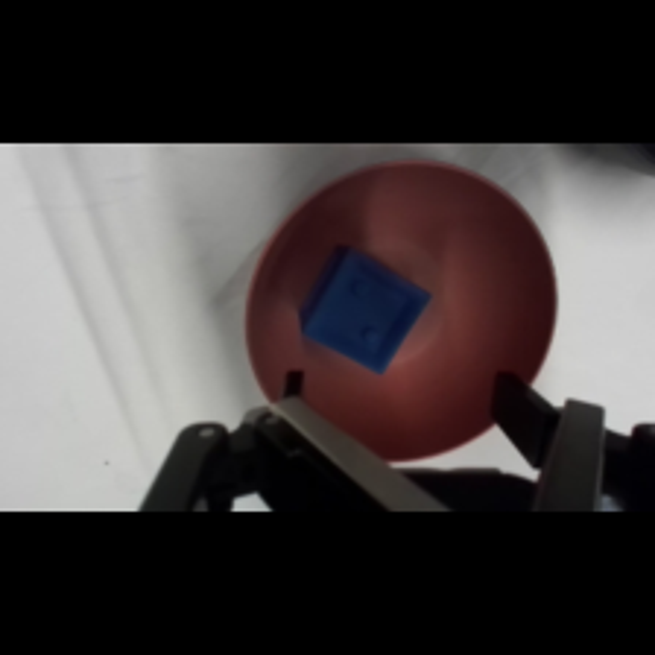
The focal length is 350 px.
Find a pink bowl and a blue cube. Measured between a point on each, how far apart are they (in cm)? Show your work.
Pink bowl: at (483, 279), depth ≈ 23.3 cm
Blue cube: at (366, 308), depth ≈ 21.3 cm
Offset across the image ≈ 8.2 cm
Depth offset = 23.3 - 21.3 = 2.0 cm
Total distance = √(offset across the image² + depth offset²) = √(8.2² + 2.0²) = 8.4 cm
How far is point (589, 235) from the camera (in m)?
0.248
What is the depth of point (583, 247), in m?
0.251
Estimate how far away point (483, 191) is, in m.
0.182
